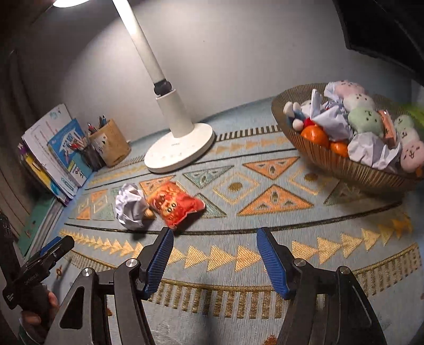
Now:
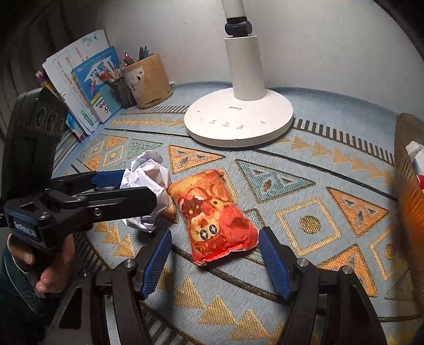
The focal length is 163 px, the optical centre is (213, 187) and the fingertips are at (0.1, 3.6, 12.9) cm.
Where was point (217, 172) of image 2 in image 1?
[171, 182]
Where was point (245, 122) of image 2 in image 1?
[182, 150]
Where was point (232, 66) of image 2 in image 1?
[166, 116]
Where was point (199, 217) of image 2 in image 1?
[165, 203]
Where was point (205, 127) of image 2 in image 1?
[159, 162]
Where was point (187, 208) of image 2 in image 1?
[157, 202]
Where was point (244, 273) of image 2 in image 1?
[202, 226]
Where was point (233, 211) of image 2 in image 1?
[183, 194]
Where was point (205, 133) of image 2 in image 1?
[160, 166]
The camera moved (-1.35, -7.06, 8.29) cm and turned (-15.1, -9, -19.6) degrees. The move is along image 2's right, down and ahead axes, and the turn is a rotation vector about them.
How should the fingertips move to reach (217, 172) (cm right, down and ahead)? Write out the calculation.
Same point in image 1: (171, 182)
Lens distortion: small
Without the rotation = (171, 182) rotated by (15.1, 9, 19.6) degrees = (207, 129)
Shift in y = 129 - 172 = -43 px
Pixels from centre = 129 - 187 = -58 px
Depth = (focal length · move down - pixels from centre · move ahead) / shift = (163 · (-7.06) - (-58) · 8.29) / (-43) = (-1150.78 - (-480.82)) / (-43) = -669.96 / (-43) = 15.6 cm
Right of the camera = (x - centre x) · depth / focal length = (217 - 213) · 15.6 / 163 = 0.4 cm
Down from the camera = (y - centre y) · depth / focal length = (172 - 187) · 15.6 / 163 = -1.4 cm
Offset = (right, down, depth) - fingertips = (0.4, -1.4, 15.6) - (0.1, 3.6, 12.9) = (0.3, -5.0, 2.7) cm
Between the fingers? no
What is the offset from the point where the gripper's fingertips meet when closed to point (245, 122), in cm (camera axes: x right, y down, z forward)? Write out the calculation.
Same point in image 1: (182, 150)
Lens distortion: too large to triangulate
Estimated depth ≈ 18.6 cm
Right of the camera ≈ 3.9 cm
Down from the camera ≈ -7.9 cm
Offset = (right, down, depth) - fingertips = (3.9, -7.9, 18.6) - (0.1, 3.6, 12.9) = (3.8, -11.5, 5.7) cm
Between the fingers? no
